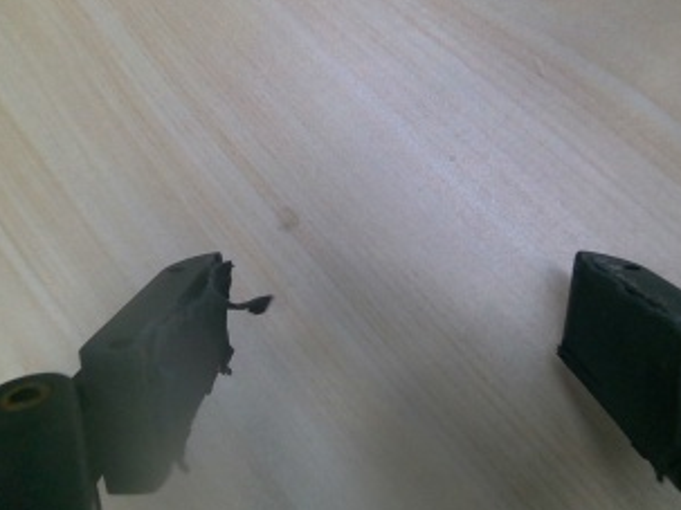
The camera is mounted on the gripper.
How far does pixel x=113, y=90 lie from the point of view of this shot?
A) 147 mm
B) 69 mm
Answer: A
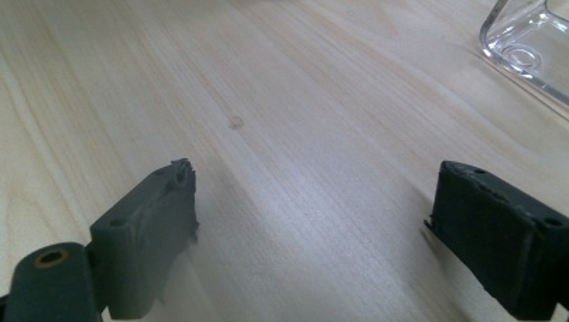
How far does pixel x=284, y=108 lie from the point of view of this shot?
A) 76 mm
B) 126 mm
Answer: B
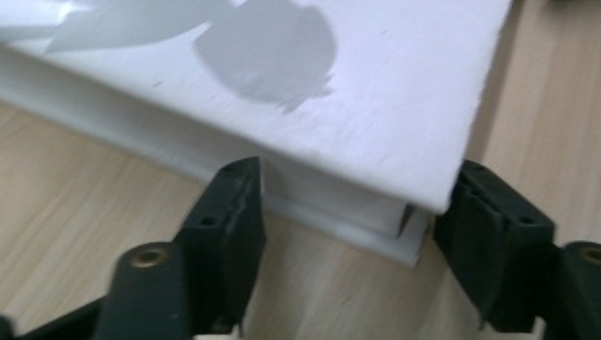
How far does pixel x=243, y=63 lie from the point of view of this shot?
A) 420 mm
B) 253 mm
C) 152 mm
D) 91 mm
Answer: D
